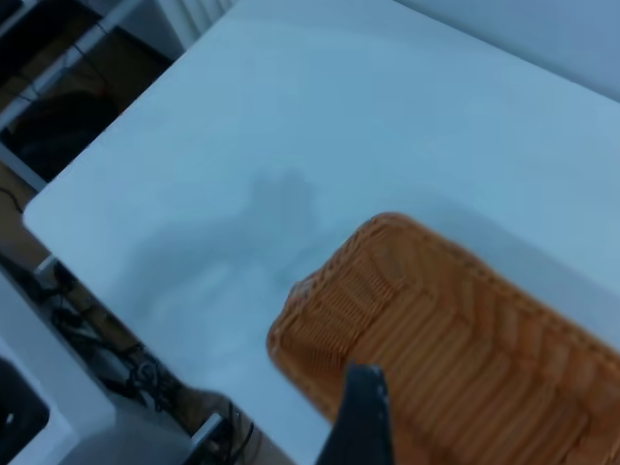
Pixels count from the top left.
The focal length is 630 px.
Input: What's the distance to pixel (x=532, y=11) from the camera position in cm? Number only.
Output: 79.7
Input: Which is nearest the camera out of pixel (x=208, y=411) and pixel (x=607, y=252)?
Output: pixel (x=607, y=252)
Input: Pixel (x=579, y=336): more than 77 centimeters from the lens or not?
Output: No.
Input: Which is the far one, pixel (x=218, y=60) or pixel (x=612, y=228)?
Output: pixel (x=218, y=60)
